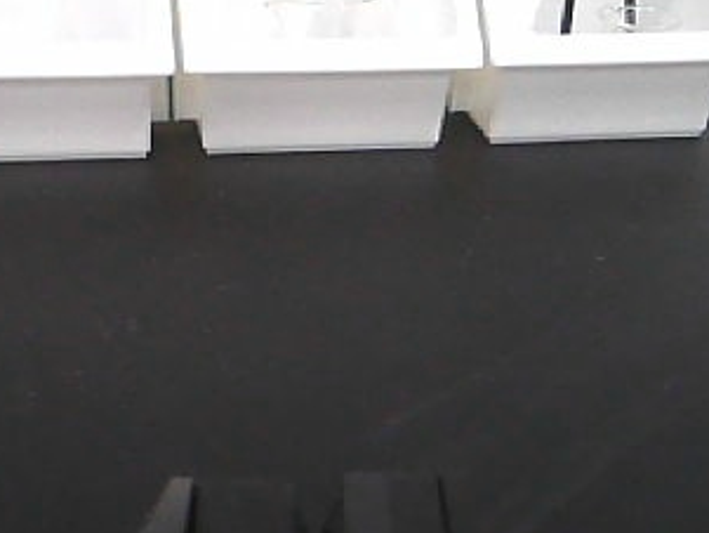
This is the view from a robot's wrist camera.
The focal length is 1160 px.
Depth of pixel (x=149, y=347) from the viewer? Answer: 17.7 in
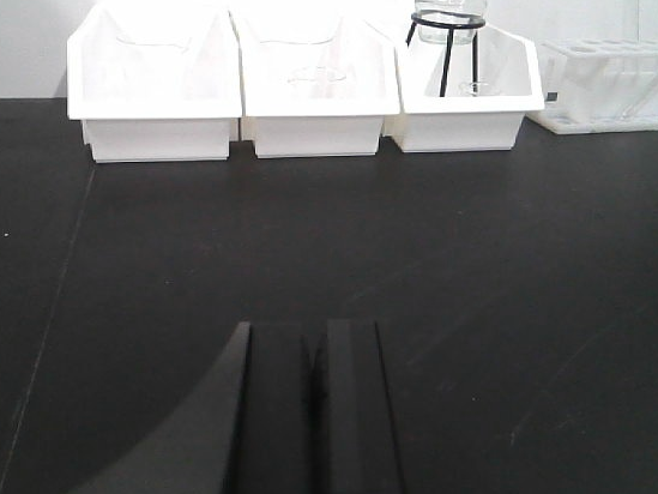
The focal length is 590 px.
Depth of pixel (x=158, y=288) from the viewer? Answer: 16.1 in
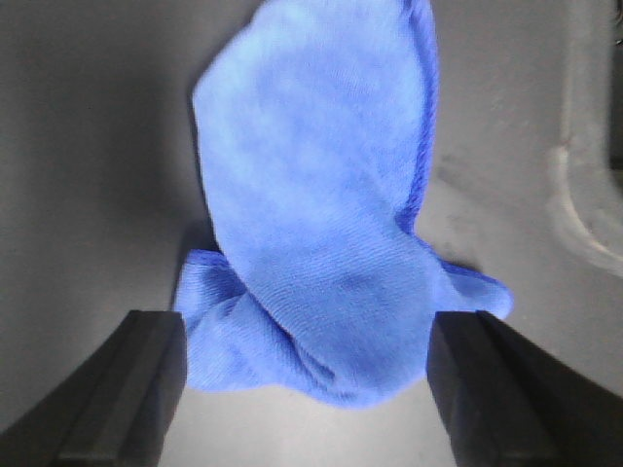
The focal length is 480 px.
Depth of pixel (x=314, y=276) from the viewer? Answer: 7.2 in
